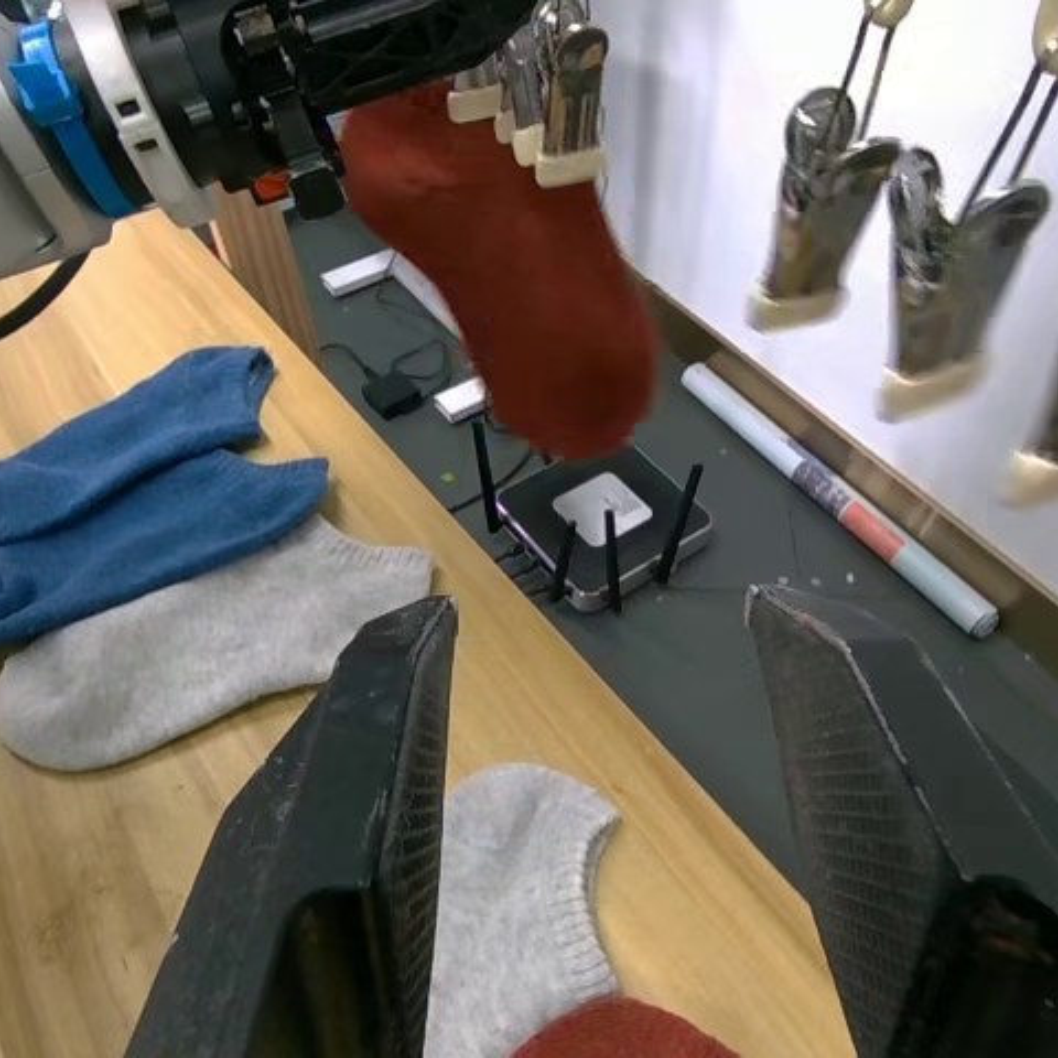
**Tell me how long the light grey sock near (x=115, y=684) is, end to end. [m] Just the number.**
0.190

